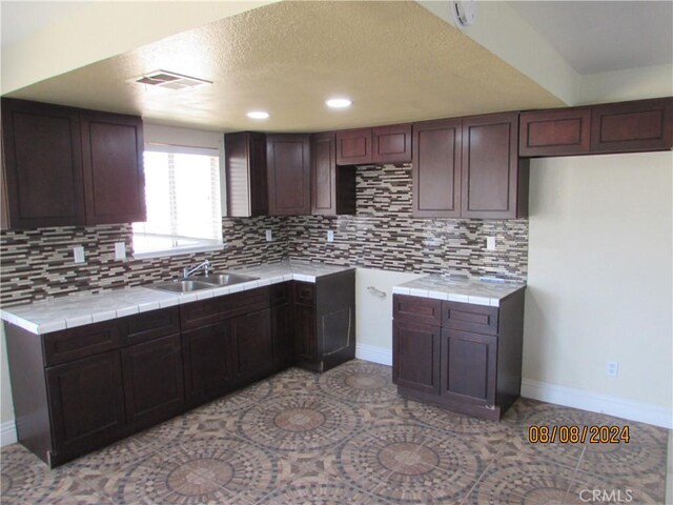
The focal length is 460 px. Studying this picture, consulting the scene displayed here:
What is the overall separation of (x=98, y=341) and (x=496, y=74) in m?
2.68

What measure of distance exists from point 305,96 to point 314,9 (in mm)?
1285

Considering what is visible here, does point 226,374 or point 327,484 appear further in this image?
point 226,374

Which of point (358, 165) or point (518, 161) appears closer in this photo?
point (518, 161)

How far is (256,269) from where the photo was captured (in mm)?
4461

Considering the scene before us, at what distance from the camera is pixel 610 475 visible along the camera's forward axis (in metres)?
2.61

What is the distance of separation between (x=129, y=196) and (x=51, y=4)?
4.75 feet

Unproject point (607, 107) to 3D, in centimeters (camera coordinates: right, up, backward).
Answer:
(172, 92, -293)

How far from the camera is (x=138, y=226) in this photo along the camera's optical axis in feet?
12.1

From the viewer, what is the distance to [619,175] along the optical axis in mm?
3121

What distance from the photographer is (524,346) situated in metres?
3.59

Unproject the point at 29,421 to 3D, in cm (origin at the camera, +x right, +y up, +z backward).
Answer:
(-186, -102, -281)

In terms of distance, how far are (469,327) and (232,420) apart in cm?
179

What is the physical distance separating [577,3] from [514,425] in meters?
2.54

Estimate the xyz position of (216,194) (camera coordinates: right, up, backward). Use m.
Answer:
(-1.12, 0.54, -4.30)

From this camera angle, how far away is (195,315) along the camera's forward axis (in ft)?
11.0

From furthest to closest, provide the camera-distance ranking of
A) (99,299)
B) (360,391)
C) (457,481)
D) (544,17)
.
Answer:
1. (360,391)
2. (99,299)
3. (457,481)
4. (544,17)

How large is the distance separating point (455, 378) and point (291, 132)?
2539 mm

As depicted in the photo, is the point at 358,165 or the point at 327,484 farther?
the point at 358,165

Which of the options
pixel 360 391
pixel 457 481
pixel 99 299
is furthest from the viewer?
pixel 360 391

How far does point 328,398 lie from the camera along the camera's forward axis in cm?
364

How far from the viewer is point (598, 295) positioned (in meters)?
3.27

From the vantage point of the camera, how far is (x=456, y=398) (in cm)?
332
